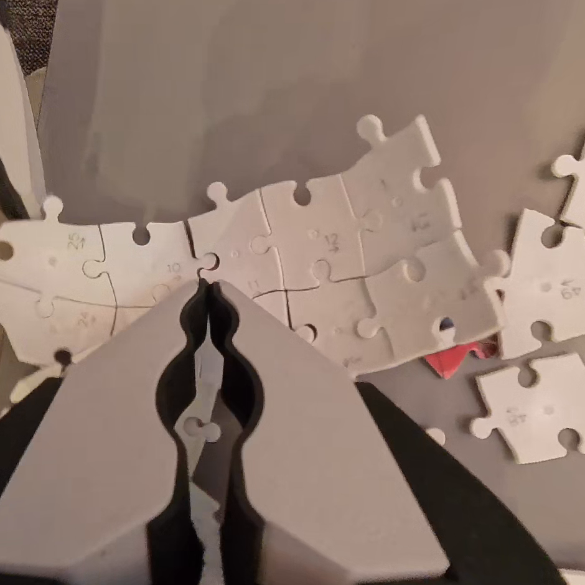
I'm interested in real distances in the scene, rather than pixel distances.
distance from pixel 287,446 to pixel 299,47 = 0.128 metres
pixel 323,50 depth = 0.162 metres
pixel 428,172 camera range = 0.156 metres
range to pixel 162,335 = 0.104 metres
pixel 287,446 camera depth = 0.081 metres
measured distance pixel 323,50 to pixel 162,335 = 0.106 metres
